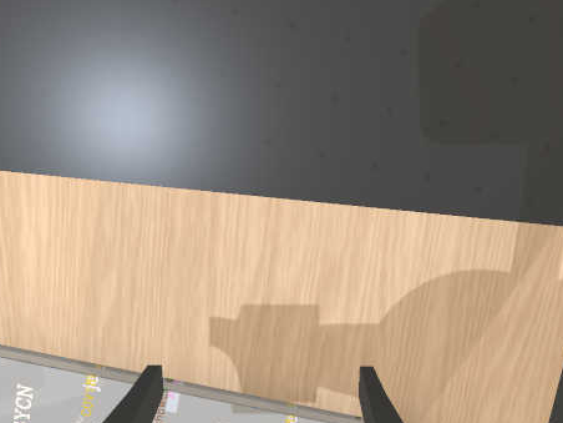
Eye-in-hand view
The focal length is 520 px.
> Let me know the depth of the spot at (123,220). Give it in millimetres. Just the number.
206
> Let me know the depth of the spot at (186,50). Give it in millimetres. Just the number.
194
> Let me know the depth of the spot at (146,247). Give it in millimetres. Just the number.
209
